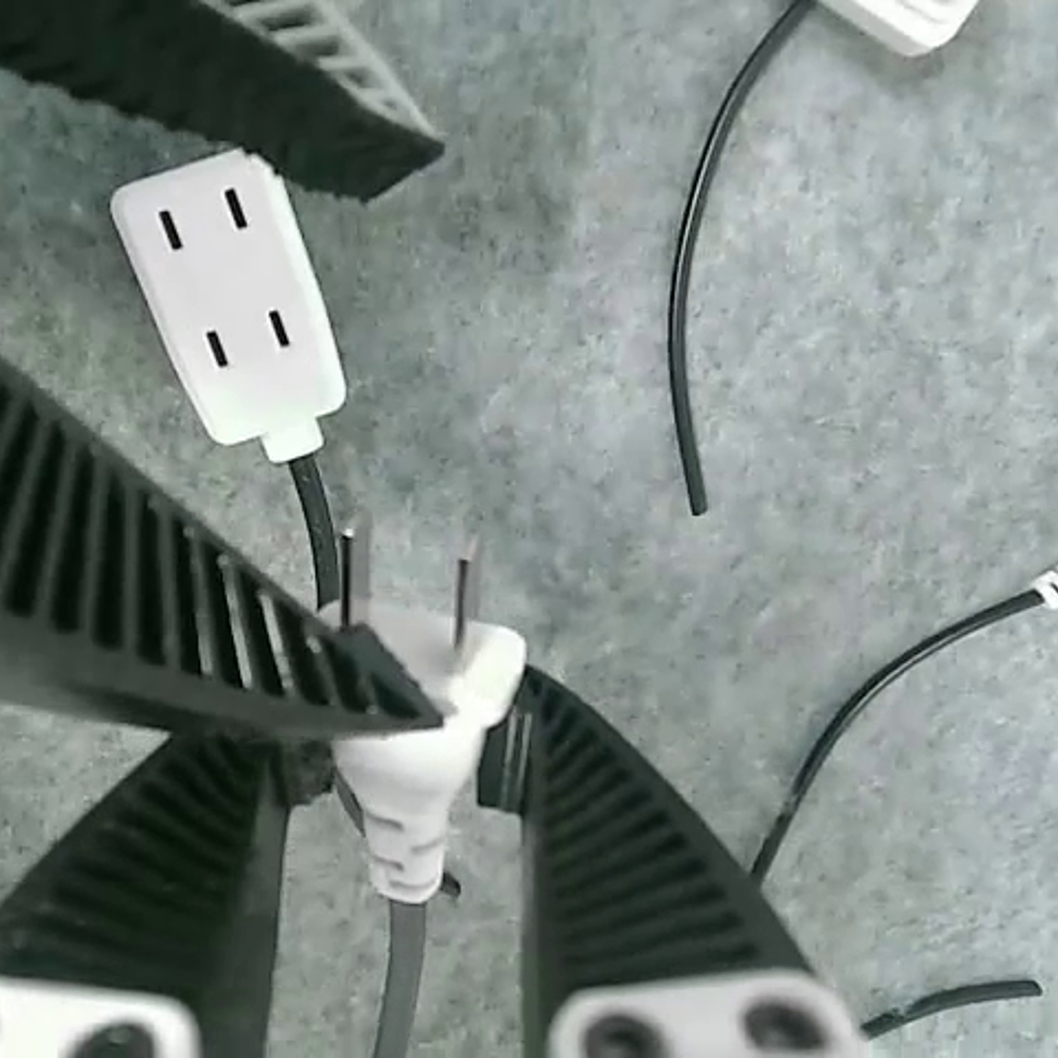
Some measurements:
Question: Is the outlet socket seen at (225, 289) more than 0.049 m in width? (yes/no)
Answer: no

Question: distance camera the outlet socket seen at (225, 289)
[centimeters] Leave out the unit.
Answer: 17.9

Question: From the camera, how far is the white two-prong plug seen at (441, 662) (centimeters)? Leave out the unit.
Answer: 11.5

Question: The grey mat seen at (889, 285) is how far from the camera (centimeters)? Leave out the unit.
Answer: 22.2

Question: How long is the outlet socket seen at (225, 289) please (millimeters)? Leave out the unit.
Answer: 56

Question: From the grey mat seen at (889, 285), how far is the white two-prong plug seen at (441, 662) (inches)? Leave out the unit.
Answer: 6.3

